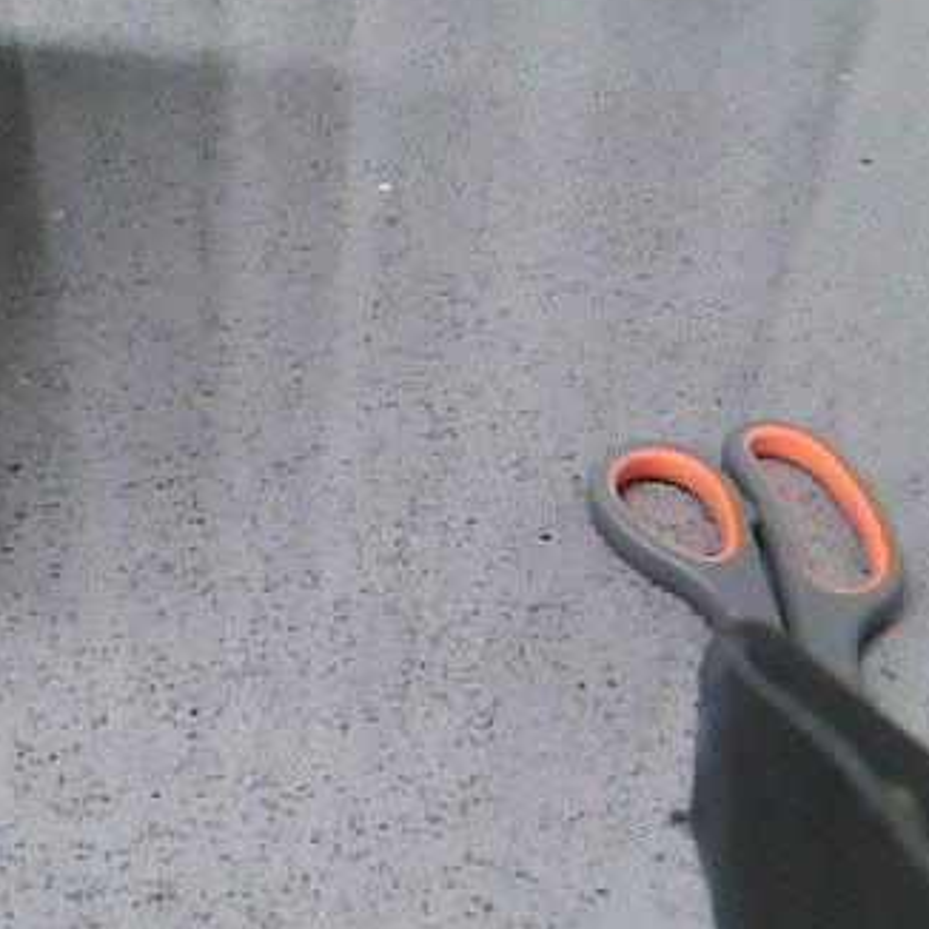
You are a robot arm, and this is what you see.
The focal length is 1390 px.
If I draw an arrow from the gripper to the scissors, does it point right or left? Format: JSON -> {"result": "right"}
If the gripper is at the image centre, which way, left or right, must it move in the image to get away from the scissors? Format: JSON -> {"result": "left"}
